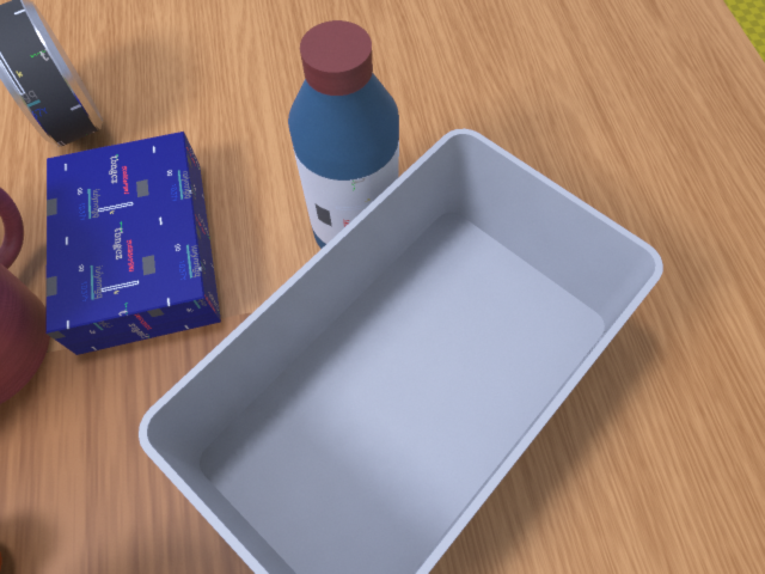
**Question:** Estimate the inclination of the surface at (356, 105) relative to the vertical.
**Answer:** approx. 26 deg

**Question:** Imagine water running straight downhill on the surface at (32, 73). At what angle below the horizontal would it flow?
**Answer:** approx. 48 deg

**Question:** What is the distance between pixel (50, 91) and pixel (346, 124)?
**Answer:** approx. 7.9 inches

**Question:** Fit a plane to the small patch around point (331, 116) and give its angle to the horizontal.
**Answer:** approx. 64 deg

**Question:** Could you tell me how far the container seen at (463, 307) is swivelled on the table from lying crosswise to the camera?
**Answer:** approx. 48 deg

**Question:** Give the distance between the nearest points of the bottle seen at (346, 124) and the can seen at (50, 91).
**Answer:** approx. 5.8 inches

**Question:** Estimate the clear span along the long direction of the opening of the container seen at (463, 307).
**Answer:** approx. 8.2 inches

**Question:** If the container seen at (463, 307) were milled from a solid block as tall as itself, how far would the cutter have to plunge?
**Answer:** approx. 2.9 inches

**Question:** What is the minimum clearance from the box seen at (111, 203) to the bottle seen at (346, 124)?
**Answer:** approx. 2.5 inches

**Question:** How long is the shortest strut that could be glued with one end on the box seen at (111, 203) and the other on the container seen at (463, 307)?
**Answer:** approx. 1.8 inches

